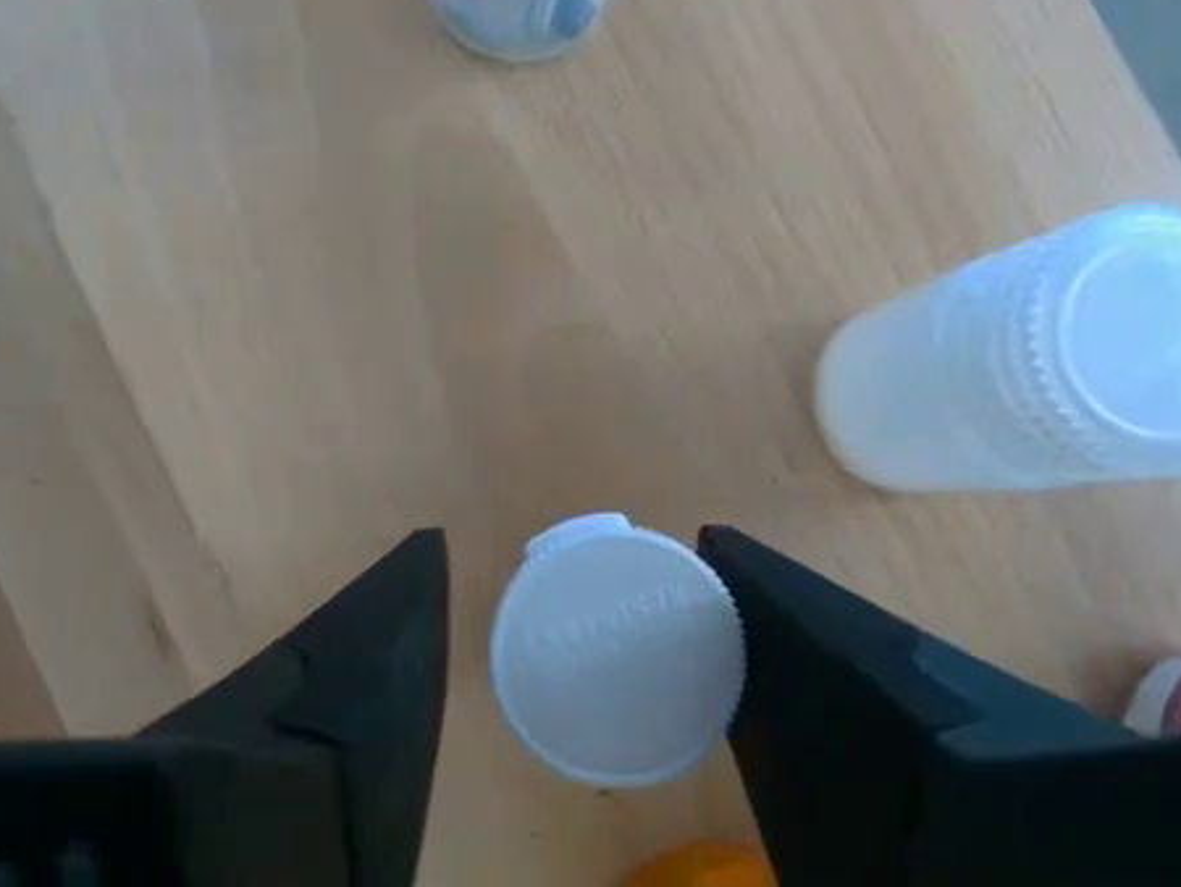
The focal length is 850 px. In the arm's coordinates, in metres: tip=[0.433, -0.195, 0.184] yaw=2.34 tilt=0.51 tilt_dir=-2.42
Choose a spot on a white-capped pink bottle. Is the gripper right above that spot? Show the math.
White-capped pink bottle: at (618, 652)
Going straight down, the gripper lands at: (587, 558)
Gap right in the picture: about -0.001 m
Gap up in the picture: about -0.009 m
Picture right, in the arm's axes = (cos(yaw), sin(yaw)) = (cos(2.34), sin(2.34)) = (-0.696, 0.718)
Picture up, in the arm's axes = (-sin(yaw), cos(yaw)) = (-0.718, -0.696)
Move = gap right * picture right + gap up * picture up = -0.001 * (-0.696, 0.718) + (-0.009) * (-0.718, -0.696) = (0.007, 0.006) m
New position = tip + move = (0.433, -0.195) + (0.007, 0.006) = (0.440, -0.189) m
Length of the move = sqrt(0.007^2 + 0.006^2) = 0.009 m
Lined up (within 0.02 m)? 0.009 < 0.02, so yes
